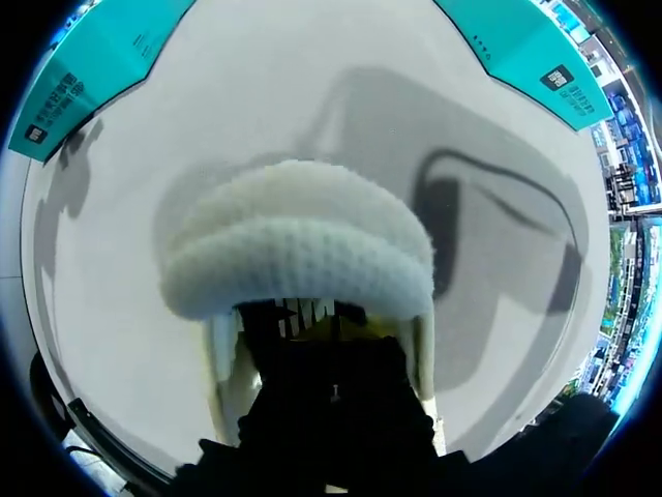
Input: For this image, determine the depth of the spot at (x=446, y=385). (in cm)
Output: 14.9 cm
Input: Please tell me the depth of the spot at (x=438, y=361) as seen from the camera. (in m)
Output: 0.148 m
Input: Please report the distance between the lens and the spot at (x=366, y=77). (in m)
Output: 0.149 m
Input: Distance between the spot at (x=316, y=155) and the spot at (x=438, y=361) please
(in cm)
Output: 18.8 cm
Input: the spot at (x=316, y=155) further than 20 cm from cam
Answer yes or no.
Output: no
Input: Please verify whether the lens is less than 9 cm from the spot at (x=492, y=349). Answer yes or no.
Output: no
